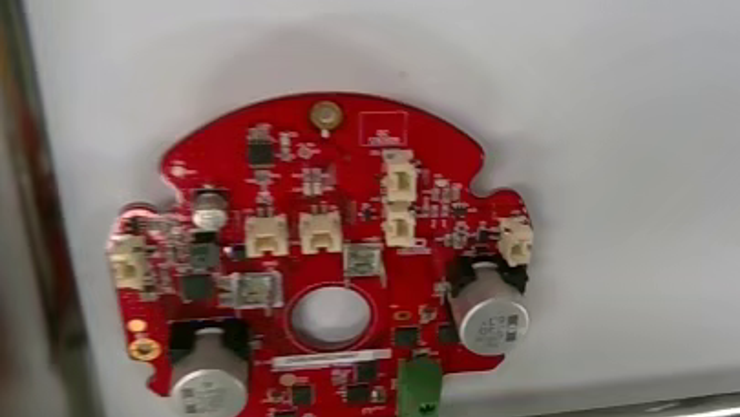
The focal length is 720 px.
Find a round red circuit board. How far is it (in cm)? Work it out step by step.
Location: (318, 264)
Endpoints: (109, 239), (526, 288)
Span in pixels = sqrt((526 - 109)^2 + (288 - 239)^2) = 420 px
Physical span ≈ 8.9 cm
Distance = focal length * physical span / span in pixels = 720 * 8.9 / 420 = 15.3 cm
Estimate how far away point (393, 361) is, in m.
0.18
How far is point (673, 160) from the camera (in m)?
0.17
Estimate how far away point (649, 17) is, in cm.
16.2
